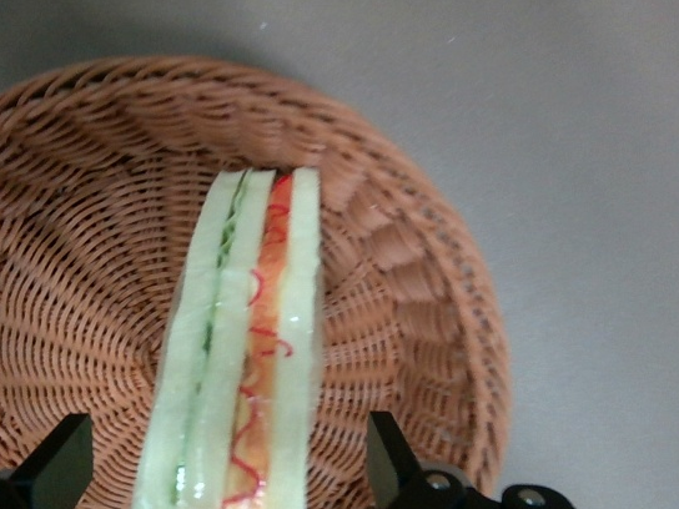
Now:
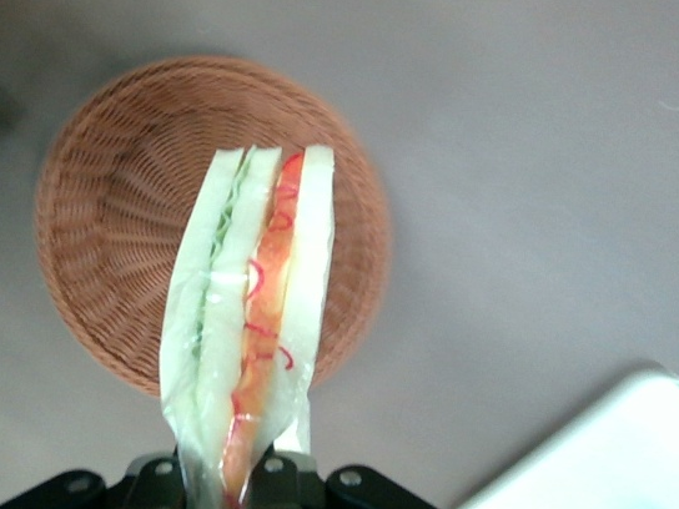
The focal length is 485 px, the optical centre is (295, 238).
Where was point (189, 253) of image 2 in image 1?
moved
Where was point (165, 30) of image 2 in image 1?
[197, 7]
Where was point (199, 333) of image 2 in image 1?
moved
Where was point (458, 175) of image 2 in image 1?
[596, 370]
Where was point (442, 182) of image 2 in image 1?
[568, 375]
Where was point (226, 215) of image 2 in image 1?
moved
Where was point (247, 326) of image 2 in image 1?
moved
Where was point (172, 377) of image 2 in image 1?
moved
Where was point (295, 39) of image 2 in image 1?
[411, 89]
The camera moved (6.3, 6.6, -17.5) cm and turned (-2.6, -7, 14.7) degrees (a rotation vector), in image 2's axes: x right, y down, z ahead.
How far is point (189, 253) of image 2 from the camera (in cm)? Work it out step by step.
Same point in image 1: it moved, so can't triangulate
Estimated depth ≈ 15.2 cm
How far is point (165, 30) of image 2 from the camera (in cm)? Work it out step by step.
Same point in image 1: (197, 7)
Lens distortion: small
Corrected for the turn = (197, 7) rotated by (2.6, 7, -14.7) degrees = (198, 11)
Disparity in x = 198 − 165 = 33 px
Pixels from centre = 198 − 295 = -97 px
Depth = (focal length × move right − pixels from centre × move ahead) ÷ disparity = (485 × 6.3 − (-97) × (-17.5)) ÷ 33 = (3055.5 − 1697.5) ÷ 33 = 1358 ÷ 33 = 41.2 cm
